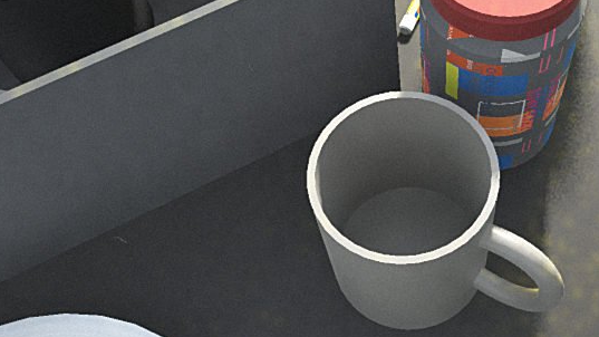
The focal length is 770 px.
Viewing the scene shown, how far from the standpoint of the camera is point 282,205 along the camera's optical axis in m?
0.398

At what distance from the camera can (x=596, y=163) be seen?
38.1 centimetres

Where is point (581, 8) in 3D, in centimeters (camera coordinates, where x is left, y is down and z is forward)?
(-11.4, -6.5, 29.9)

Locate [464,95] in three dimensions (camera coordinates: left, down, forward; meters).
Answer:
(-0.072, -0.032, 0.328)

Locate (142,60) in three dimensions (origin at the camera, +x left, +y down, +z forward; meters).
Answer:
(0.063, -0.043, 0.314)

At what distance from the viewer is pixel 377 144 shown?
0.344 metres

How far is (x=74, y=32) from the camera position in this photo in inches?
15.84

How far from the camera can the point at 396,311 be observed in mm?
335

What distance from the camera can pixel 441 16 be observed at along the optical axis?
30.4 centimetres

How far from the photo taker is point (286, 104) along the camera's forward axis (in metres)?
0.382

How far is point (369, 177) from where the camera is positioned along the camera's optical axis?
368mm

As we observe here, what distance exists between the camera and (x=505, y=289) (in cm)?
33.2
